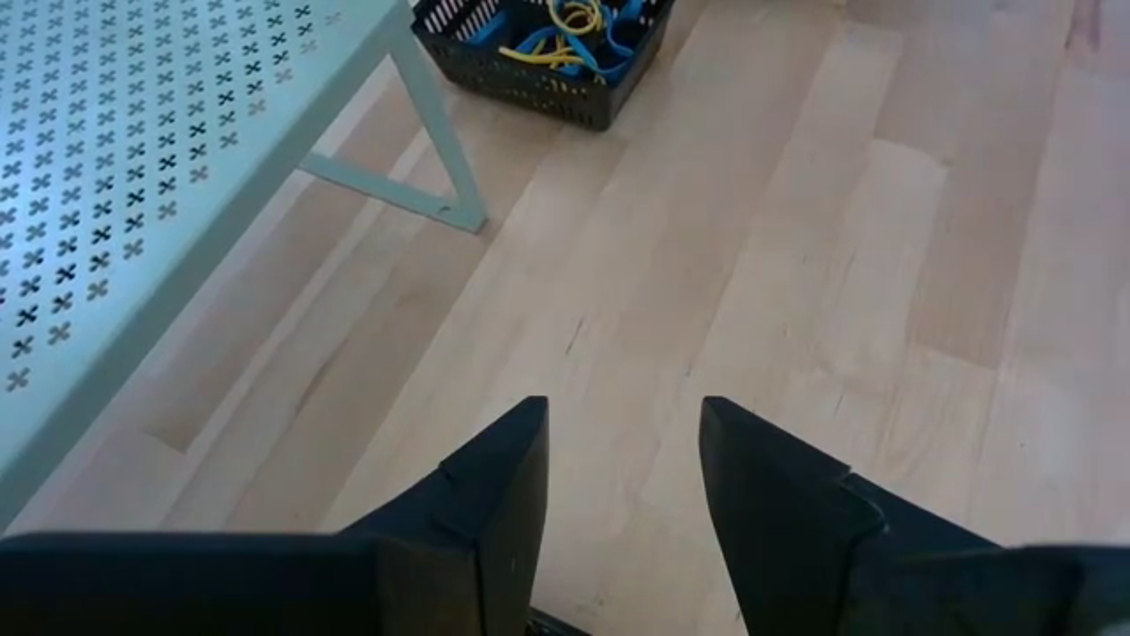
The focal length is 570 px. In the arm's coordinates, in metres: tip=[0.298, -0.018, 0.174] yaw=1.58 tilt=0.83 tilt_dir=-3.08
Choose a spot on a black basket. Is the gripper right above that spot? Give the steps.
Black basket: at (578, 99)
Going straight down, the gripper lands at: (617, 543)
Error right in the image ~ -0.015 m
Error up in the image ~ 0.256 m
Image right, in the arm's axes = (cos(yaw), sin(yaw)) = (cos(1.58), sin(1.58)) = (-0.009, 1.000)
Image up, in the arm's axes = (-sin(yaw), cos(yaw)) = (-1.000, -0.009)
Move = error right * image right + error up * image up = -0.015 * (-0.009, 1.000) + 0.256 * (-1.000, -0.009) = (-0.256, -0.017) m
New position = tip + move = (0.298, -0.018) + (-0.256, -0.017) = (0.042, -0.035) m
Distance to move = sqrt((-0.256)**2 + (-0.017)**2) = 0.257 m
Lined up (within 0.02 m)? 0.257 >= 0.02, so no
